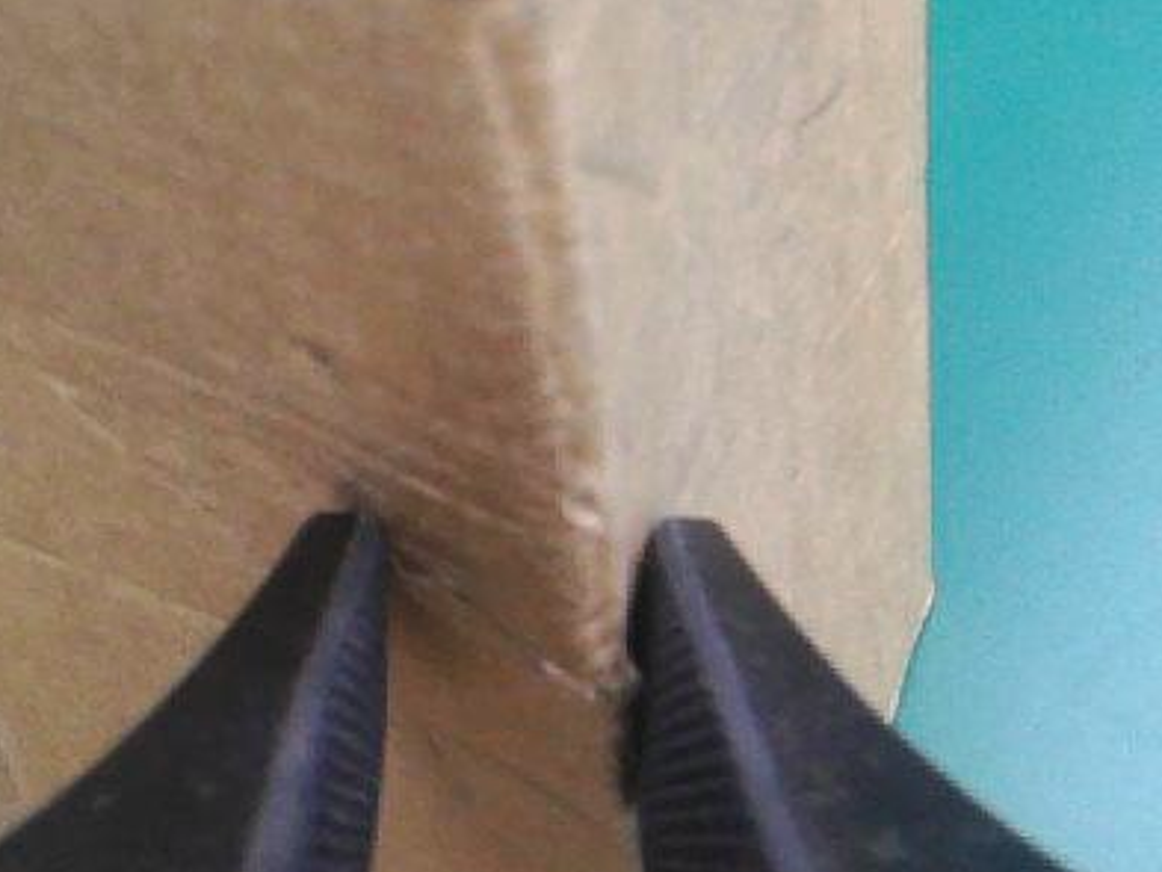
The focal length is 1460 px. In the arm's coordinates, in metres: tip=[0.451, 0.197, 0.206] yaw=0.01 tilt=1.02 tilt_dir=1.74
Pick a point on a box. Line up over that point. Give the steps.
Box: at (149, 128)
Where the gripper would land: (512, 619)
Error right in the image: about -0.017 m
Error up in the image: about 0.022 m
Image right, in the arm's axes = (cos(yaw), sin(yaw)) = (cos(0.01), sin(0.01)) = (1.000, 0.010)
Image up, in the arm's axes = (-sin(yaw), cos(yaw)) = (-0.010, 1.000)
Move = error right * image right + error up * image up = -0.017 * (1.000, 0.010) + 0.022 * (-0.010, 1.000) = (-0.017, 0.022) m
New position = tip + move = (0.451, 0.197) + (-0.017, 0.022) = (0.434, 0.219) m
Length of the move = sqrt((-0.017)^2 + 0.022^2) = 0.028 m
Lined up already (within 0.02 m)? 0.028 >= 0.02, so no
